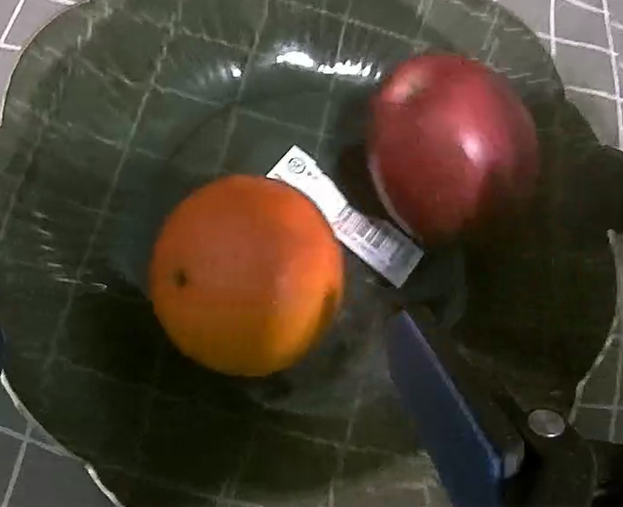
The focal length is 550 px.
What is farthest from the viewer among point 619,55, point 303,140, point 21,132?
point 619,55

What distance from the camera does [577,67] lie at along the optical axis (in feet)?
0.88

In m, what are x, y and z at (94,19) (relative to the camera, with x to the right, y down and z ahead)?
(-0.083, -0.091, 0.186)

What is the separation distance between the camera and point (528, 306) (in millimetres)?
207

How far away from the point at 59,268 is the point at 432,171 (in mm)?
137

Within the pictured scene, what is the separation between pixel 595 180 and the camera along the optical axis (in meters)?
0.12

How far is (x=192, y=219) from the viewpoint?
170mm

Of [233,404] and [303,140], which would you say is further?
[303,140]

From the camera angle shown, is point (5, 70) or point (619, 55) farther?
point (619, 55)

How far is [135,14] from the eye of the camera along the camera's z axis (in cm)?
19.5

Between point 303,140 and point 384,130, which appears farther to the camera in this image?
point 303,140

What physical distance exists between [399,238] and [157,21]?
137 millimetres

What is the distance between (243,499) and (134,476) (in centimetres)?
3.5

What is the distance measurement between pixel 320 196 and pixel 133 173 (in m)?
0.08

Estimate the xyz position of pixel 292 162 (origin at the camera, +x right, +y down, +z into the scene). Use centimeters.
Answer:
(-0.8, -3.8, 22.8)

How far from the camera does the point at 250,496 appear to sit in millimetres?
164

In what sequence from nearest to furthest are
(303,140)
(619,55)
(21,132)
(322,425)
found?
(21,132), (322,425), (303,140), (619,55)

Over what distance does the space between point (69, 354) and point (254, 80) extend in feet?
0.45

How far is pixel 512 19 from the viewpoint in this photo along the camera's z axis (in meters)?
0.21

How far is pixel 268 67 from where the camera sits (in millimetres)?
230

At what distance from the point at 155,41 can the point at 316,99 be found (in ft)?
0.25

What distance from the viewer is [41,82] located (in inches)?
7.00

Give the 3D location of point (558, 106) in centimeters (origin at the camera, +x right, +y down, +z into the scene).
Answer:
(11.0, -5.8, 21.4)
